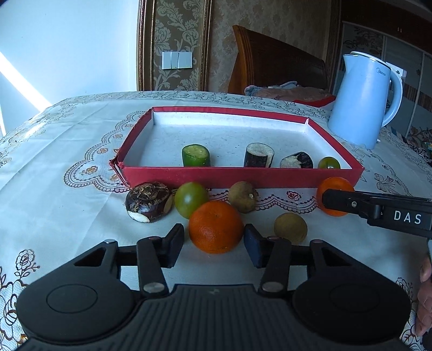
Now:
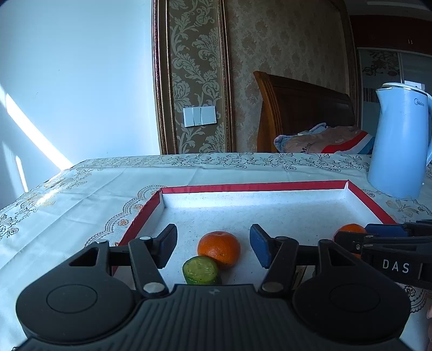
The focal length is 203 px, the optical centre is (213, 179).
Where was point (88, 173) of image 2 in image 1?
[73, 107]
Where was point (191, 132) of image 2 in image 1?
[167, 74]
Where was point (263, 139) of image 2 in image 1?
[234, 87]
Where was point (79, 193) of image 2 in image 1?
[68, 121]
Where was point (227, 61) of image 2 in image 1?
[209, 13]
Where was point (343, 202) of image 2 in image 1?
[303, 134]
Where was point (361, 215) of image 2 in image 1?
[318, 144]
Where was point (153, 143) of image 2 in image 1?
[130, 82]
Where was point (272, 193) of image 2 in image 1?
[244, 117]
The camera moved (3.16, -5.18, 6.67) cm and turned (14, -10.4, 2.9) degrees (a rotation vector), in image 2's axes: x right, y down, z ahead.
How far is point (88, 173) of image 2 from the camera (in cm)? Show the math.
Match in image 1: (73, 107)
Lens distortion: too large to triangulate
Depth by eye: about 51.2 cm
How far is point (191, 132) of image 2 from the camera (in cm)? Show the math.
Match in image 1: (167, 74)
Lens distortion: too large to triangulate
Depth by eye: about 93.5 cm
